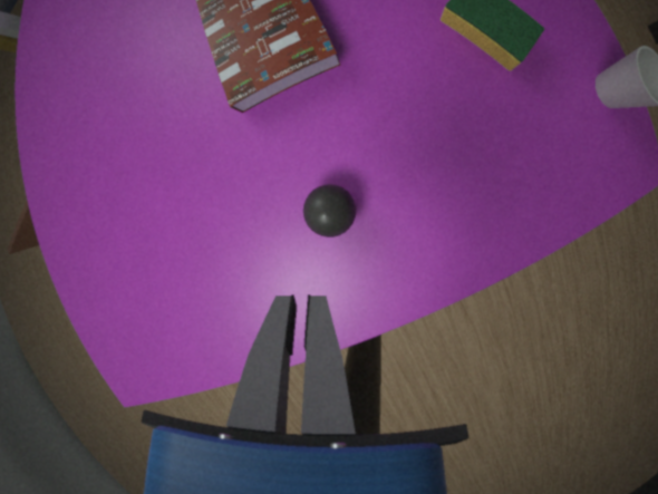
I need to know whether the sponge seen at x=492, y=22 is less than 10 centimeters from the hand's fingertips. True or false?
false
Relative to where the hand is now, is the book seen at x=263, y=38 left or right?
left
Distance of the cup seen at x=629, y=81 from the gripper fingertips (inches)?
16 inches
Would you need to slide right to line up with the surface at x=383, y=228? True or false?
true
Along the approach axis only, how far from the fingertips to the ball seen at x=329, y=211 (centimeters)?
15 centimeters
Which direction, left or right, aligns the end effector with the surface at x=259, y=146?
left
